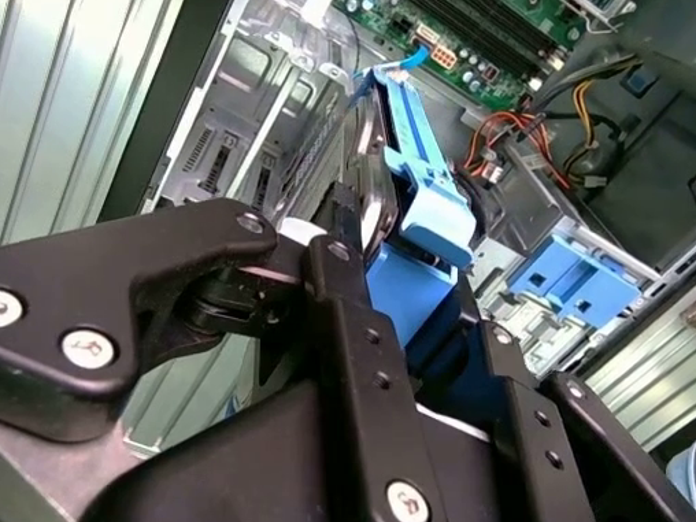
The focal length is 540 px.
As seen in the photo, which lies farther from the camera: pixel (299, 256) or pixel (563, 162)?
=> Pixel (563, 162).
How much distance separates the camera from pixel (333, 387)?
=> 7.9 cm.
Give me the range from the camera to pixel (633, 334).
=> 38.2 cm.
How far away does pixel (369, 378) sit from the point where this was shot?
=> 8.0 cm.
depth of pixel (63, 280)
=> 7.2 cm.
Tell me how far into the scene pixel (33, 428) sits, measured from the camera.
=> 6.2 cm.
